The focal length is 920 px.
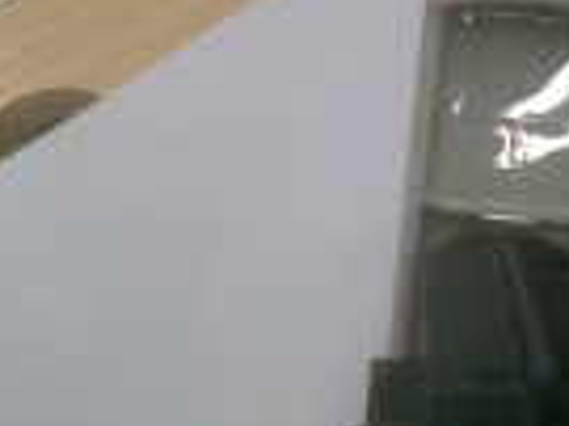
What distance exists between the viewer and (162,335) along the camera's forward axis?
276 mm

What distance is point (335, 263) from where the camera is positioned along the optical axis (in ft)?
0.964

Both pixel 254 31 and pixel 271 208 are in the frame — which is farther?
pixel 254 31

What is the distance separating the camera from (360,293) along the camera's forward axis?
11.25 inches

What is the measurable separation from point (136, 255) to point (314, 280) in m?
0.056

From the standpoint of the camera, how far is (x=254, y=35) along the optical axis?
0.376 meters

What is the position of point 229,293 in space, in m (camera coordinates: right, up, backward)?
(-0.016, -0.025, -0.286)

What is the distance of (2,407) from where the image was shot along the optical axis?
260 mm

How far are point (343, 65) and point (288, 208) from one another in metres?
0.080

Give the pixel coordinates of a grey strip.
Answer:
(520, 82)

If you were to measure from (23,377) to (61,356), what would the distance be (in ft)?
0.038

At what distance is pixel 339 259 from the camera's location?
296 mm

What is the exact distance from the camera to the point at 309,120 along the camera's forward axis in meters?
0.342

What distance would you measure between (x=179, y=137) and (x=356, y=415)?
0.422 ft

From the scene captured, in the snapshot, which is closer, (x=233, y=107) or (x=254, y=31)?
(x=233, y=107)

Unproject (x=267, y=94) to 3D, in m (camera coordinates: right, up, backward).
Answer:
(-0.005, 0.044, -0.351)

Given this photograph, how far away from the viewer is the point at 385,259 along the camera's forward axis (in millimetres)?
296
